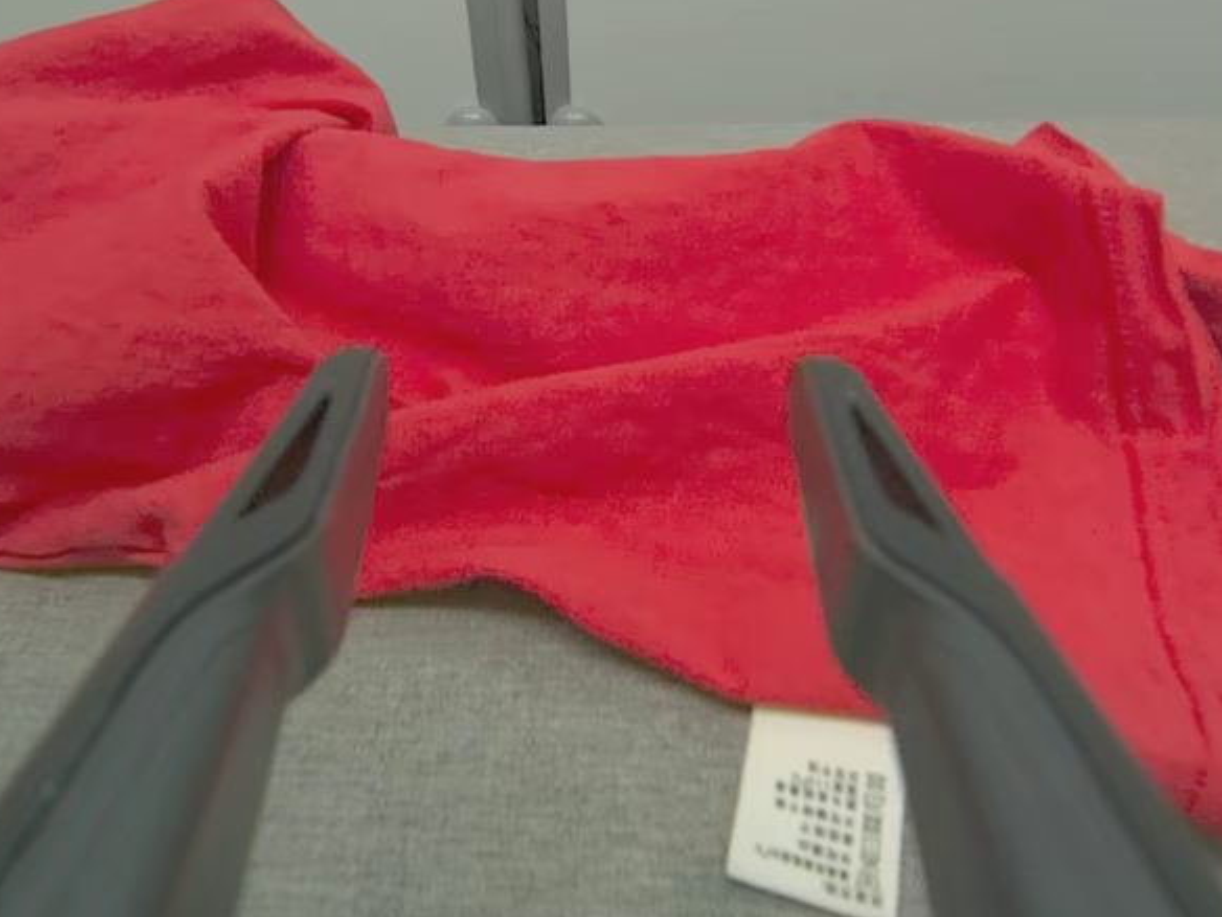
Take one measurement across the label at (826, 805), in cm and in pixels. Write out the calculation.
True size ≈ 2.9 cm
Endpoints: (809, 905), (842, 718)
Apparent size = √((842 - 809)² + (905 - 718)²) = 190 px
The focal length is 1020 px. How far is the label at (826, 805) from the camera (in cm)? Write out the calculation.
Distance from the camera = focal length · true size / apparent size = 1020 · 2.9 / 190 = 15.6 cm
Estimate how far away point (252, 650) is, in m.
0.073
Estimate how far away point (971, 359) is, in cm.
22.5
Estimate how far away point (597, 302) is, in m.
0.234
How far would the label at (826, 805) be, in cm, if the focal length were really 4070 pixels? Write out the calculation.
Distance from the camera = focal length · true size / apparent size = 4070 · 2.9 / 190 = 62.1 cm
